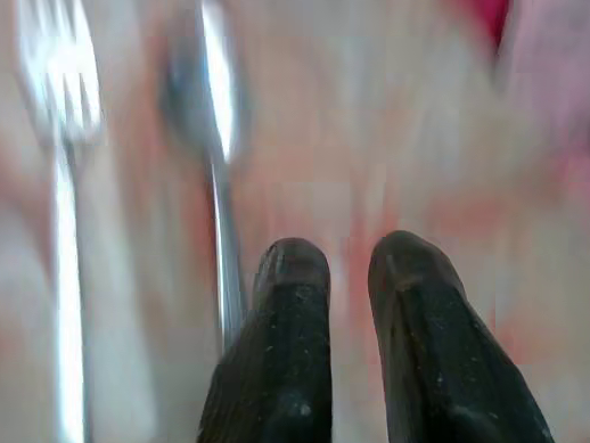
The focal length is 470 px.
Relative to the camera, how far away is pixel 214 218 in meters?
0.173

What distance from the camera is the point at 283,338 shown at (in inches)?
2.58

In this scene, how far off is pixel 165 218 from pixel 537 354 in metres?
0.172

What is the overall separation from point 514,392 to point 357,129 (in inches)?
7.33

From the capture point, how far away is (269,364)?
0.062 m

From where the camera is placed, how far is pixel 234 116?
0.665ft

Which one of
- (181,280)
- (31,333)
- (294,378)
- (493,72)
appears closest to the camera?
(294,378)

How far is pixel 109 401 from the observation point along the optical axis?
13.1cm

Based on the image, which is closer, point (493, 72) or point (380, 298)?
point (380, 298)

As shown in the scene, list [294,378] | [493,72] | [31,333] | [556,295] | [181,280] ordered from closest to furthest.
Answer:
[294,378], [31,333], [181,280], [556,295], [493,72]

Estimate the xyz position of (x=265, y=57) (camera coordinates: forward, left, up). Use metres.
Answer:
(0.232, 0.014, 0.082)

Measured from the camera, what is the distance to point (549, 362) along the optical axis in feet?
0.658

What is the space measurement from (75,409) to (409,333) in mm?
105

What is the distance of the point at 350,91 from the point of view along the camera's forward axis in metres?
0.244

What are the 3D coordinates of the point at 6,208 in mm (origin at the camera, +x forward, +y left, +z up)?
(148, 91, 4)

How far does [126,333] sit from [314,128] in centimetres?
12.6

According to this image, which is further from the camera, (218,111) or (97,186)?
(218,111)

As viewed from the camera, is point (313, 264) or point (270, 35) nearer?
point (313, 264)

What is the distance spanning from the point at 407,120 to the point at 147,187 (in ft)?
0.486

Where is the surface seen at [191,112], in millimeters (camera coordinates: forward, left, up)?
(195, 43, 46)

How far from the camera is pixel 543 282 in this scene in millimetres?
226

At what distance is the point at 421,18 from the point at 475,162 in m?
0.124

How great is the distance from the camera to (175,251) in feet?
0.529
